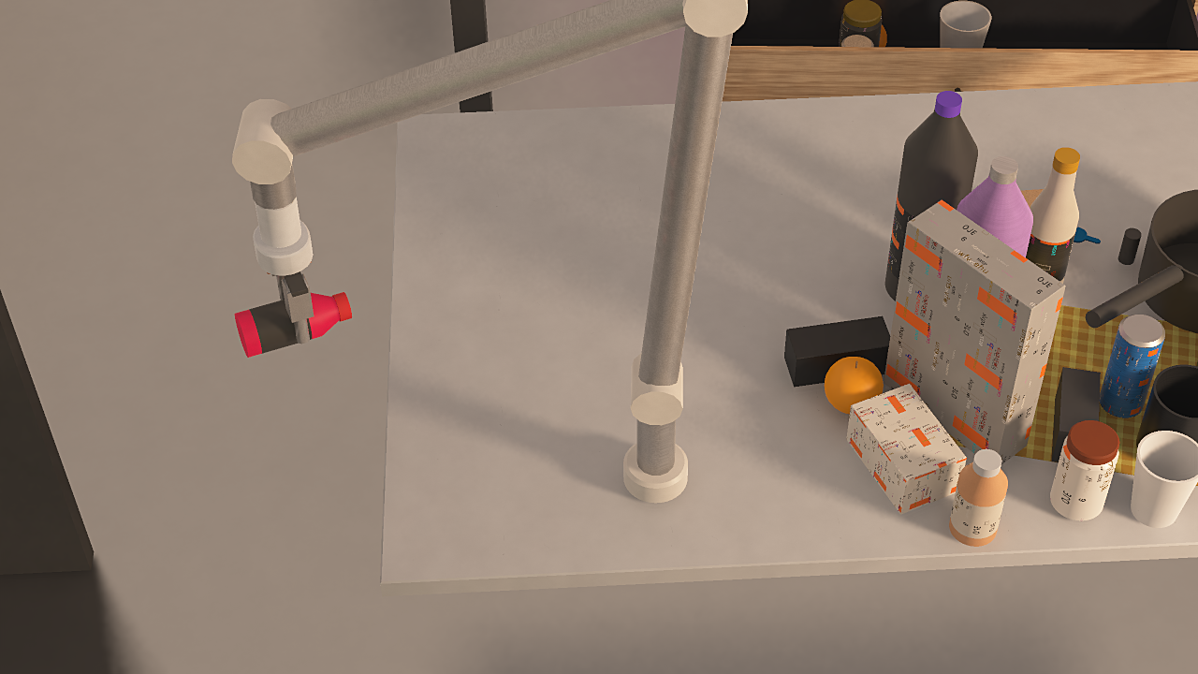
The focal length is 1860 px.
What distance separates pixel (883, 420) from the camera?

2.16 meters from the camera.

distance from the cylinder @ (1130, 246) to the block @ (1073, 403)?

0.31 meters or so.

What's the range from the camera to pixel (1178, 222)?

Roughly 2.41 meters from the viewpoint.

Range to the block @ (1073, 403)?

Approximately 2.18 meters.

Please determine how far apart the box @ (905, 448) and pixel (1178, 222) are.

The distance is about 0.56 meters.

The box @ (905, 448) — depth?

2.13 meters.

